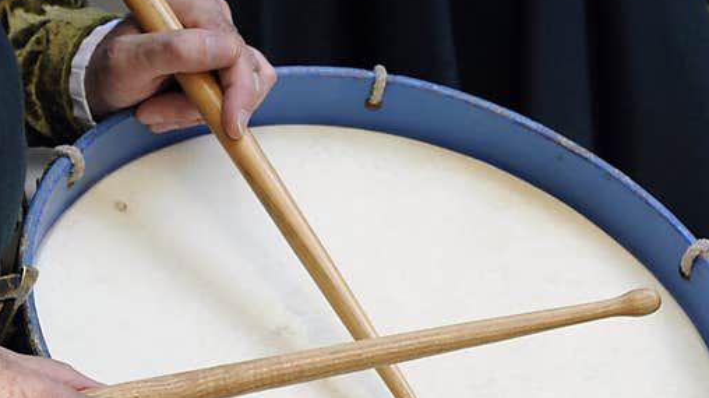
Input: Range to the wooden drumstick at (353, 355) (m)?
Output: roughly 1.21 meters
